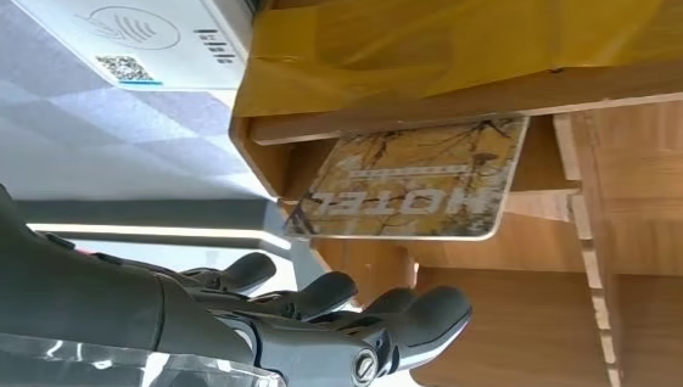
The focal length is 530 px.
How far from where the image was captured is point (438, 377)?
260 mm

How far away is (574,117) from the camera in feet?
0.424

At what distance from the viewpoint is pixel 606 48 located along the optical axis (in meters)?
0.118

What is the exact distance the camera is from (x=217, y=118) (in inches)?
92.45

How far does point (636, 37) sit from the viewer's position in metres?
0.116

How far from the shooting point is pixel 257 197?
3.525 m

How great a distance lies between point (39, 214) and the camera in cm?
436.8

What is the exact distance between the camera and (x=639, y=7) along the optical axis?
117 millimetres
